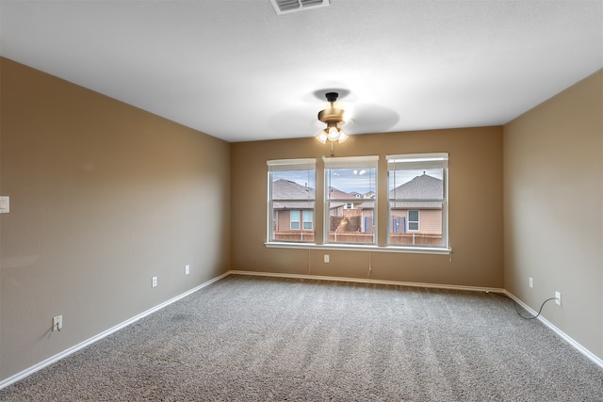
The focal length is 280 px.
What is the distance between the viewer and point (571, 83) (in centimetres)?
262

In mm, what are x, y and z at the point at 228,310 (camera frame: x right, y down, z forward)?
(-906, 1356, 3490)

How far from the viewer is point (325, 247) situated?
4789 millimetres

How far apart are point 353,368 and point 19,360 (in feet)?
8.62

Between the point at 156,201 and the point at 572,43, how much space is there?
4.20 m

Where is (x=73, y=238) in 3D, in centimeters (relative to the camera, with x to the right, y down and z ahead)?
(-209, 35, 259)

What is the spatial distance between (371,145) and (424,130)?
2.69ft

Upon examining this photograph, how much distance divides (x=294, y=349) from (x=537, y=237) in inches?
119

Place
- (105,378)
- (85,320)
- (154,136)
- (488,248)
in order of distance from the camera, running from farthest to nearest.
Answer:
(488,248), (154,136), (85,320), (105,378)

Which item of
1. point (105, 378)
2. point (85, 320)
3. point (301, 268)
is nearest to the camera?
point (105, 378)

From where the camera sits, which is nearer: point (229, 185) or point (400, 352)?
point (400, 352)

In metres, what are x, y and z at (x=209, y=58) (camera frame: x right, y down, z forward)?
(-0.71, -1.10, 2.18)

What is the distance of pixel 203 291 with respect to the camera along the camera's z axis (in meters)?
4.20

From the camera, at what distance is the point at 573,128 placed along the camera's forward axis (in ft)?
8.72

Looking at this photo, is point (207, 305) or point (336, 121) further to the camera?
point (207, 305)

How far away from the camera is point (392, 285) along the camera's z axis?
443 cm

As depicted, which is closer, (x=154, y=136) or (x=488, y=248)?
(x=154, y=136)

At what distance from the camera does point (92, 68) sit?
2.32m

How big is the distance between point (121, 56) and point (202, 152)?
2338 mm

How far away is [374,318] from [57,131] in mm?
3648

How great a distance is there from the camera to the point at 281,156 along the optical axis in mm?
5008

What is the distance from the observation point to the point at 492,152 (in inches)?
163

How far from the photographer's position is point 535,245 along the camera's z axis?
3.29m
